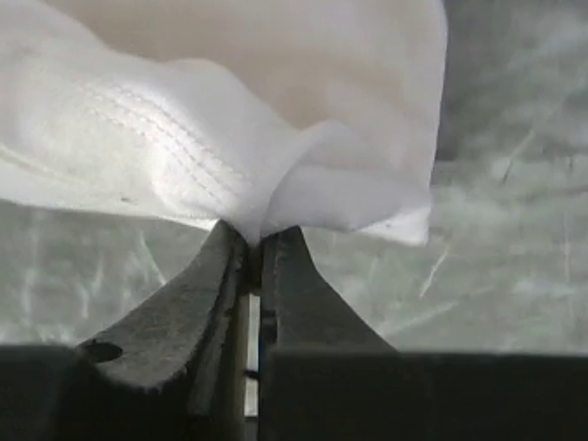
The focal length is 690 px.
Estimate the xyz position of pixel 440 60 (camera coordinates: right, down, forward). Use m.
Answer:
(0.042, -0.045, 0.191)

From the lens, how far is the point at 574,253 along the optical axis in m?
0.252

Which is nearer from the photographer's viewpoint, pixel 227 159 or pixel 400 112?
pixel 227 159

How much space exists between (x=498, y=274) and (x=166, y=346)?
0.691 ft

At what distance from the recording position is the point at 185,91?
0.431 feet

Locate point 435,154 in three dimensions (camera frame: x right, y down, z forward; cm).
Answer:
(4.6, -2.2, 22.3)

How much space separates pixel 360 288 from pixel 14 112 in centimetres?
17.8

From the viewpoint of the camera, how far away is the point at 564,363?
0.035 meters

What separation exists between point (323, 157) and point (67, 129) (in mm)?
55

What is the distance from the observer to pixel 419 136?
0.211 metres

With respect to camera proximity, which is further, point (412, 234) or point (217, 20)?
point (412, 234)

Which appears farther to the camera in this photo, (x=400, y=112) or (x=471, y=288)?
(x=471, y=288)

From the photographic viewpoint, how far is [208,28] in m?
0.193

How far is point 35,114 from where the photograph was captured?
0.138 m

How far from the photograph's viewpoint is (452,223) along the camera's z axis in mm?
250

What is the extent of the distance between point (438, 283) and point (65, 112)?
18.0 centimetres

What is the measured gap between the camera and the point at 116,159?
14.2 cm

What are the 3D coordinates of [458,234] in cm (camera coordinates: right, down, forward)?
(6.0, 0.5, 25.4)

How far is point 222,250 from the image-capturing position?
0.380 ft

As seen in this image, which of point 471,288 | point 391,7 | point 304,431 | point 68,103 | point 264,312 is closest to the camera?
point 304,431

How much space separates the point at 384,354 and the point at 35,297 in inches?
12.70

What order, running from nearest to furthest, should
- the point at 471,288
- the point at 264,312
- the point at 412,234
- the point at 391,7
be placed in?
the point at 264,312
the point at 391,7
the point at 412,234
the point at 471,288
